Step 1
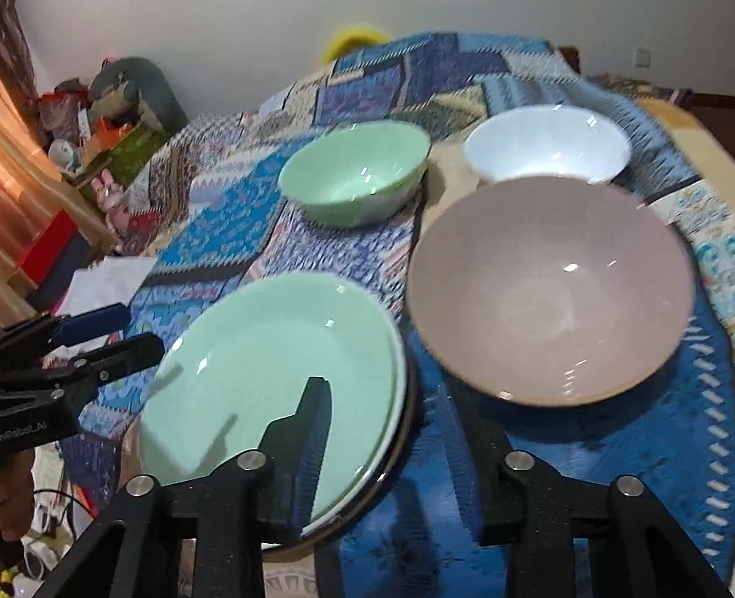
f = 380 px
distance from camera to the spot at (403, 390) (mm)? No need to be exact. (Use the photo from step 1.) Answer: 187
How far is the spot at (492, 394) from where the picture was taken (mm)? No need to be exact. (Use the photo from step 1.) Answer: 149
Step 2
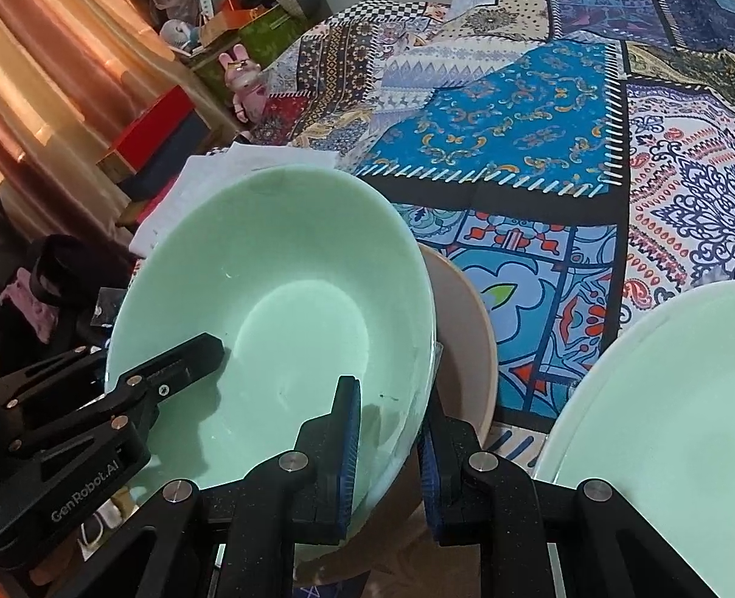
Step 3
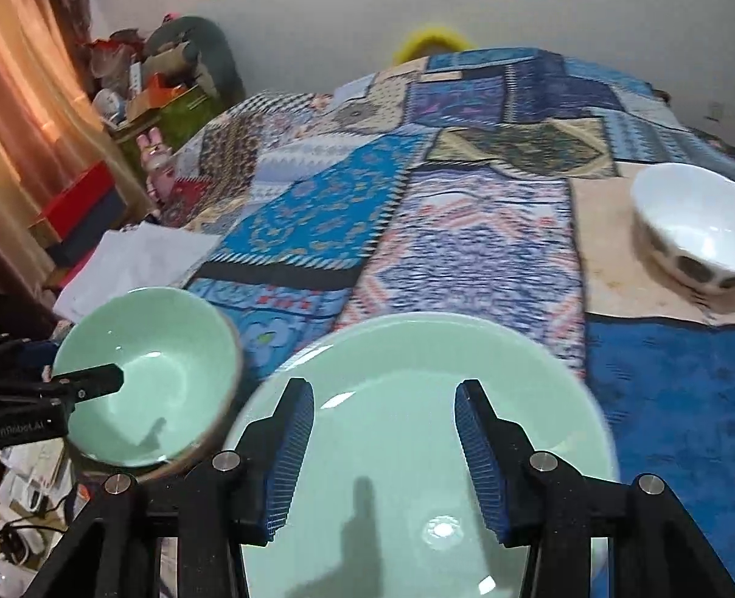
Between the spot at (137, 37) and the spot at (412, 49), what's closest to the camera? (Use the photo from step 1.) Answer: spot at (412, 49)
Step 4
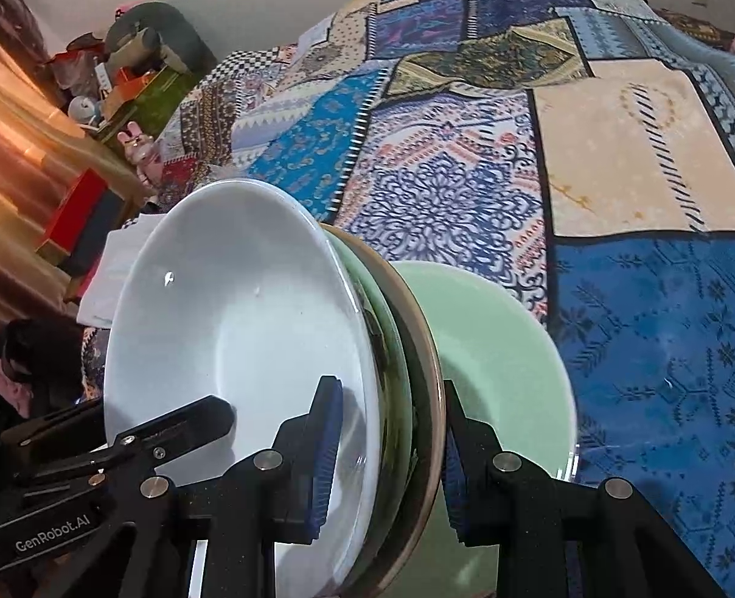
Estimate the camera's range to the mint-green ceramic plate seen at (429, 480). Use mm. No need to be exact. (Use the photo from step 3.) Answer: 168
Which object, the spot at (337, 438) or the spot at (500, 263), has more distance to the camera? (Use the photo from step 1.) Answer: spot at (500, 263)
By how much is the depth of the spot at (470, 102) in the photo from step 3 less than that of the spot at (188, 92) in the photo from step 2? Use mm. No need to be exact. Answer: 729
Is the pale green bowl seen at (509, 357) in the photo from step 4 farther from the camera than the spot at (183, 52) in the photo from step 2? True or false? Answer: false
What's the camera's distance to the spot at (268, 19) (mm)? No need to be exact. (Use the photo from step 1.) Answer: 1223
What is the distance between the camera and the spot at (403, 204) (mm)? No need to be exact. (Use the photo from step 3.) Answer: 362
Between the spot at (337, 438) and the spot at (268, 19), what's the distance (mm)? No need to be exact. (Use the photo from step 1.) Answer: 1670
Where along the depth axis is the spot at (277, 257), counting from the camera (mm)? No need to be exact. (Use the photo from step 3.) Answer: 364
